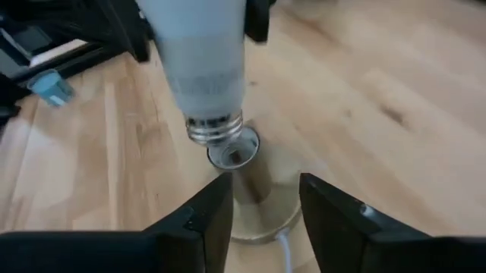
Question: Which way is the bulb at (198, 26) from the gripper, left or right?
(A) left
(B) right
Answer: (A)

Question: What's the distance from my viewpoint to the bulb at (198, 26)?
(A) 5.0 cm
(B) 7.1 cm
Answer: (B)

